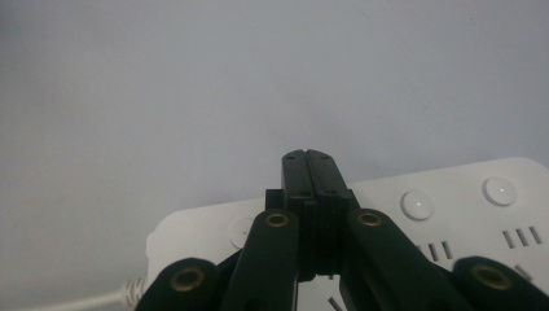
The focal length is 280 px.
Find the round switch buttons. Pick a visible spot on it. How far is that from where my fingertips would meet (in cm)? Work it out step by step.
Where the fingertips would meet: at (296, 171), depth ≈ 11.2 cm
Round switch buttons: at (418, 206), depth ≈ 13.6 cm
Forward = object depth - fingertip depth = 13.6 - 11.2 = 2.4 cm
Right of the fingertips ≈ 6.1 cm
Down from the fingertips ≈ 1.8 cm
Total distance = √(forward² + right² + down²) = √(2.4² + 6.1² + 1.8²) = 6.8 cm
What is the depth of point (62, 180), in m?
0.181
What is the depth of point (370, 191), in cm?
14.1
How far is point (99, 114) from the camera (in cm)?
20.3
